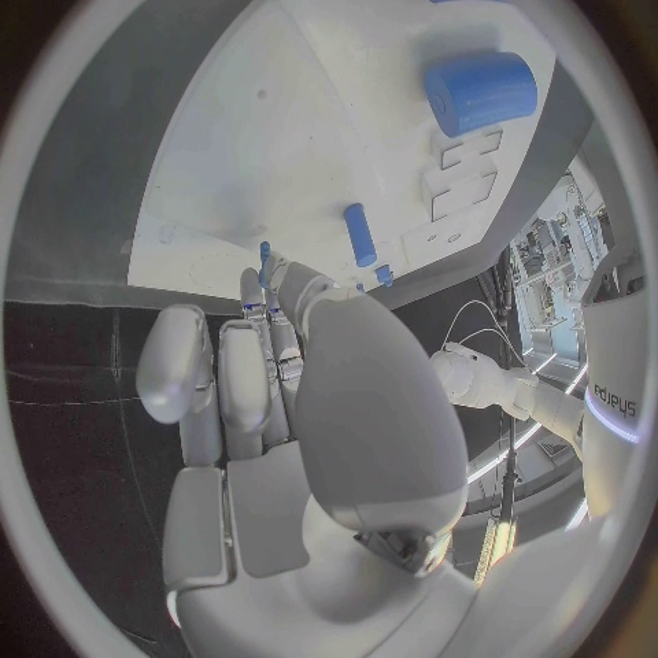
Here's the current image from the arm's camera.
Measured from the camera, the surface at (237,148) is 8 cm away.
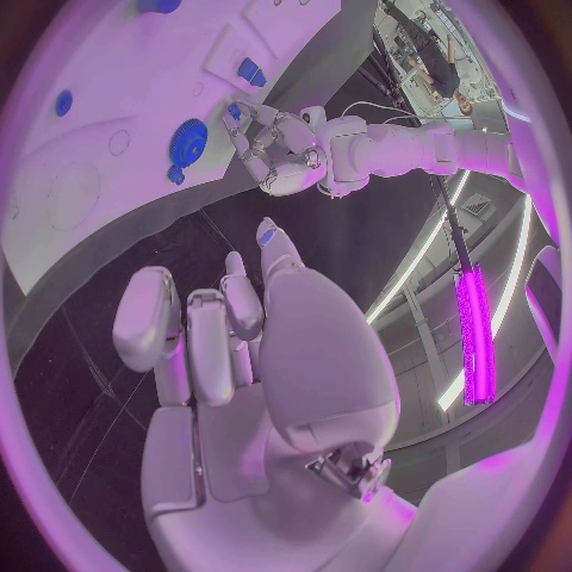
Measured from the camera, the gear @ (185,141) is 15 cm away.
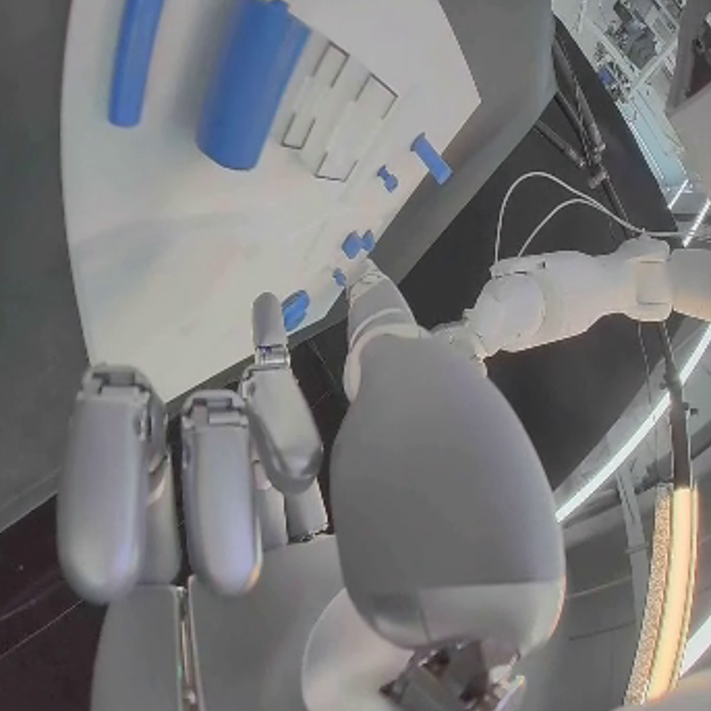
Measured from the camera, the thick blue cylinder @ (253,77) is 8 cm away.
